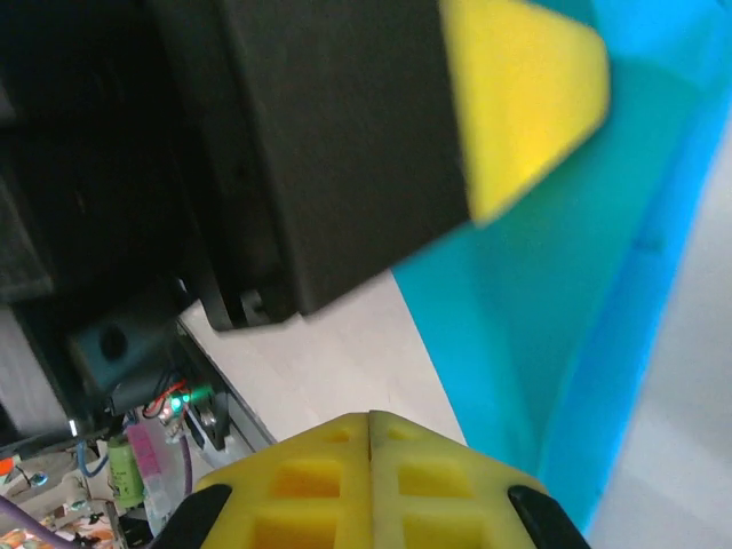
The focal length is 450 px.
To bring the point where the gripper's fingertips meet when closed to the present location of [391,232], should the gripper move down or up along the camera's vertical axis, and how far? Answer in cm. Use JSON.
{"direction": "up", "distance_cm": 4.0}

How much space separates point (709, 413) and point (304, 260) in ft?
0.27

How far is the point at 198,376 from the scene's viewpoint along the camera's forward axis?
35.8cm

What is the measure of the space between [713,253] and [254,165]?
0.08m

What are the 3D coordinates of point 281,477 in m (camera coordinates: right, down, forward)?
(-0.013, 0.032, 0.071)

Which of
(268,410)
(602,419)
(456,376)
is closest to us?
(602,419)

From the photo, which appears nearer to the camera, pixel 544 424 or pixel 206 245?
pixel 206 245

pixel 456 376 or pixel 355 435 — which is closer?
pixel 355 435

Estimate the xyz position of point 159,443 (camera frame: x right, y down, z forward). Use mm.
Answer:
(-295, 244, 644)

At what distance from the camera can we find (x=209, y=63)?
0.237 ft

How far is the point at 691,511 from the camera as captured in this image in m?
0.09

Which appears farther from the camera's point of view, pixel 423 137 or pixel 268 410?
pixel 268 410

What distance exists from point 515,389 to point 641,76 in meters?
0.08

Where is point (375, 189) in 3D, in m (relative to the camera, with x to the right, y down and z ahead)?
(0.002, -0.013, 0.070)

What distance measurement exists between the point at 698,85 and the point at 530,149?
0.106 feet

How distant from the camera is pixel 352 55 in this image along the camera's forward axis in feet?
0.21

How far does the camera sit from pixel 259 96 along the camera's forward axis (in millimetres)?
66

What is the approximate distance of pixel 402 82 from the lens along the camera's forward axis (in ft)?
0.21

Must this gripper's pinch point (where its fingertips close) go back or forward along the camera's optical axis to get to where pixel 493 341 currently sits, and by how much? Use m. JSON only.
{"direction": "forward", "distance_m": 0.029}

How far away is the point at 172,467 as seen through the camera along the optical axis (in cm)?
61.2

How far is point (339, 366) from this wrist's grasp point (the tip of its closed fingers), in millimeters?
101

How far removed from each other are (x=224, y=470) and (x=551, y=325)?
0.259 ft

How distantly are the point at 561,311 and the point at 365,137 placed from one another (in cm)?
6.6

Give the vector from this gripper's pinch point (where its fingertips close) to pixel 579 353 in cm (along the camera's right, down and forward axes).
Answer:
(4.8, -1.5, 0.9)

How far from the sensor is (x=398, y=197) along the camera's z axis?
0.231 ft

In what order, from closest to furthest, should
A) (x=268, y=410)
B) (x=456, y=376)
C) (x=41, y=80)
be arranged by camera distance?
(x=41, y=80), (x=456, y=376), (x=268, y=410)

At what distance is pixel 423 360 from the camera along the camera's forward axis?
14.9 cm
